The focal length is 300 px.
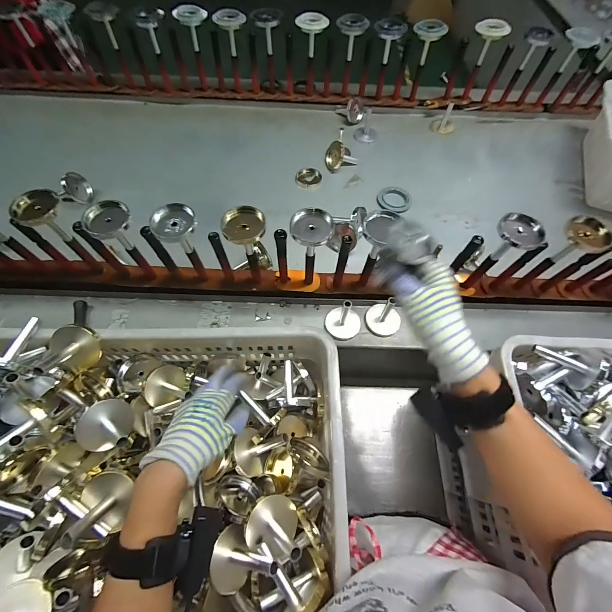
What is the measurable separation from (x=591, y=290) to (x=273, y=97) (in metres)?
0.94

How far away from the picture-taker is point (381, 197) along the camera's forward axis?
2.363ft

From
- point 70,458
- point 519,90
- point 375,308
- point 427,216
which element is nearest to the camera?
point 70,458

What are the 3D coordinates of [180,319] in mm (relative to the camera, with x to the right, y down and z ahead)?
(-238, 27, 574)

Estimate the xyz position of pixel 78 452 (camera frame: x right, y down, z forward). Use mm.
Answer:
(-312, 200, 412)

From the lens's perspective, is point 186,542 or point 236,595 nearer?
point 186,542

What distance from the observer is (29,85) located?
89.8cm

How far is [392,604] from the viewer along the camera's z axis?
23.3 centimetres

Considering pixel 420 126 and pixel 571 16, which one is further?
pixel 571 16

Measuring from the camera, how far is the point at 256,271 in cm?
54.2

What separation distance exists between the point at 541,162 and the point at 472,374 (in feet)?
2.66

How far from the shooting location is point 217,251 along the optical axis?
496mm

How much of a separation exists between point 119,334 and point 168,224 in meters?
0.18

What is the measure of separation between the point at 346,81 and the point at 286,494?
994mm

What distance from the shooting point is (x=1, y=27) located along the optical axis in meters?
0.78

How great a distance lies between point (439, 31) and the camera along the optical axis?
28.79 inches

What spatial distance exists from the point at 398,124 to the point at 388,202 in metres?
0.35

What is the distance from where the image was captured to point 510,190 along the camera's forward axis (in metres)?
0.73

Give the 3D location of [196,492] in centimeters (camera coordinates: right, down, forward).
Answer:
(-13.0, 22.1, 35.5)

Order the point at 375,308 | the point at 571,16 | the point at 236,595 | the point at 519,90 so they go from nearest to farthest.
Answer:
1. the point at 236,595
2. the point at 375,308
3. the point at 519,90
4. the point at 571,16

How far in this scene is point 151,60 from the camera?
821 mm

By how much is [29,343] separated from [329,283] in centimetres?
47.7
